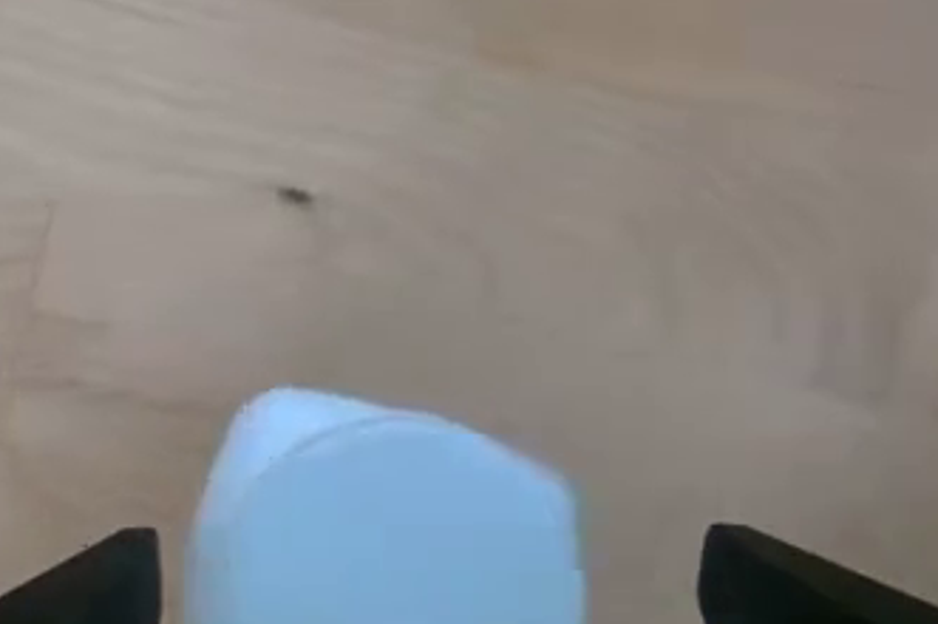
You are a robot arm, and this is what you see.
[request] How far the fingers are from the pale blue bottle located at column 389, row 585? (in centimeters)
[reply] 1.1 cm.
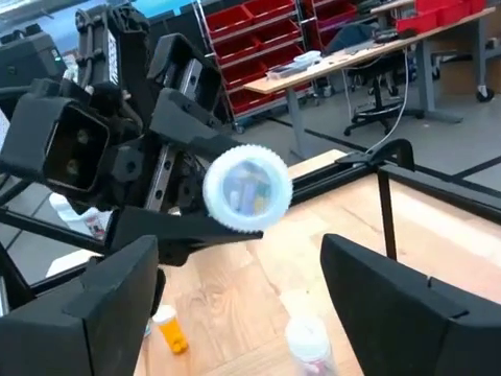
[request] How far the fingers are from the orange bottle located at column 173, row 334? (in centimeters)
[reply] 34.6 cm.
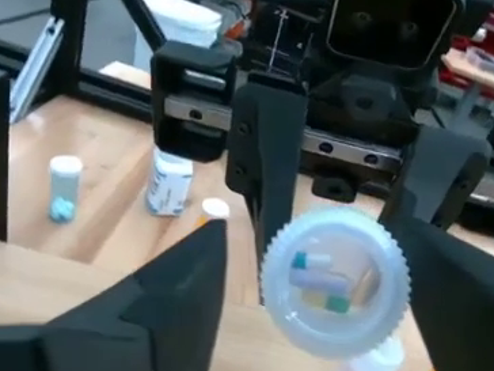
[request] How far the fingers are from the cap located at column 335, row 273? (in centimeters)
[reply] 1.6 cm.
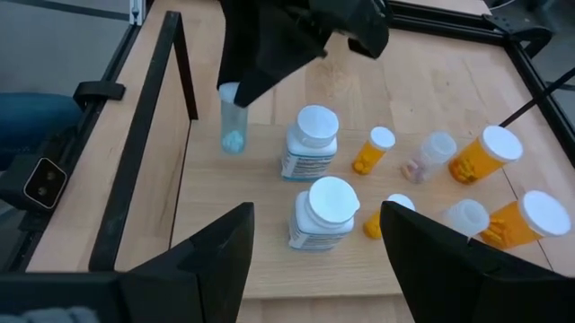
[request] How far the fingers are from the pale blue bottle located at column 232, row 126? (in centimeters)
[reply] 16.8 cm.
